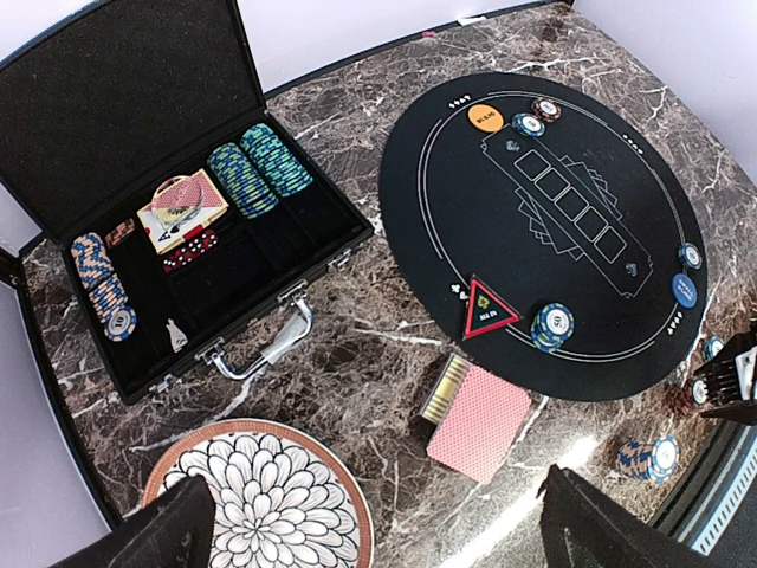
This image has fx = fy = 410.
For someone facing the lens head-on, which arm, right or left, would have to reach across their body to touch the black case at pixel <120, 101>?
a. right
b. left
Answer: b
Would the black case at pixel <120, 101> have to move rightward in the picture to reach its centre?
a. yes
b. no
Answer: a
